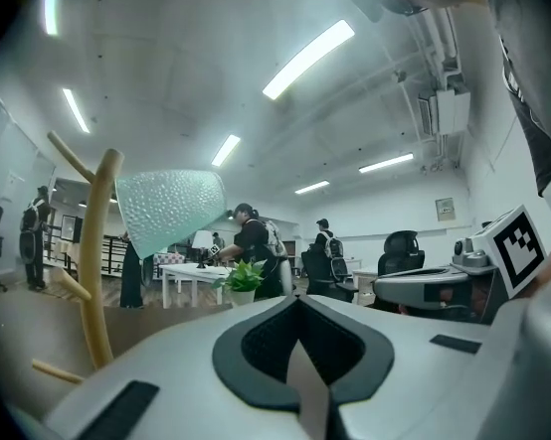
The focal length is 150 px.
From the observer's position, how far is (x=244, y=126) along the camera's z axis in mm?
3058

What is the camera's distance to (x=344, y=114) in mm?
2349

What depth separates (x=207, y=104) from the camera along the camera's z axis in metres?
2.48

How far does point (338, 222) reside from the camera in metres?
4.93

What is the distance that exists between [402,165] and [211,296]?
5.61 metres

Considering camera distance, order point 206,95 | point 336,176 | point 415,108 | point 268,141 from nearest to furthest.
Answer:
point 415,108
point 206,95
point 268,141
point 336,176

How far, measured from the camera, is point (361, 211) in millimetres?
4359

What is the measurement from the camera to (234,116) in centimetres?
279.9

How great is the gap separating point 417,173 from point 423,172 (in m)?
0.38

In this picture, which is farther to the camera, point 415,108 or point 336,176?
point 336,176

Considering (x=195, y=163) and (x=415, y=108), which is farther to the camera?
(x=195, y=163)

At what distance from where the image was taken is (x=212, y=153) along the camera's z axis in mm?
3892

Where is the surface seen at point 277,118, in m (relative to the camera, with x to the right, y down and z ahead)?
(0.009, -2.090, 2.774)

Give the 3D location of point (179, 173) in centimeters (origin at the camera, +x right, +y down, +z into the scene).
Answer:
(-9.2, -4.5, 13.1)

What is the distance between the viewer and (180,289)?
261.0 centimetres

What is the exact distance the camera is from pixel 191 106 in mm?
2491

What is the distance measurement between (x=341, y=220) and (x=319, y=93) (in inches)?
152.56

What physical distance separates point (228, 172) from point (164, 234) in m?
5.02

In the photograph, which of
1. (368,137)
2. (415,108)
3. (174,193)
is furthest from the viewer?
(368,137)

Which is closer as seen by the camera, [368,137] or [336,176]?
[368,137]

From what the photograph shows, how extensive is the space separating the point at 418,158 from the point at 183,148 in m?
6.20

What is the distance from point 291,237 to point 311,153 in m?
3.36

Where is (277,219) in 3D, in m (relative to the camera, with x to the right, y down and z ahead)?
(0.092, -0.041, 5.765)
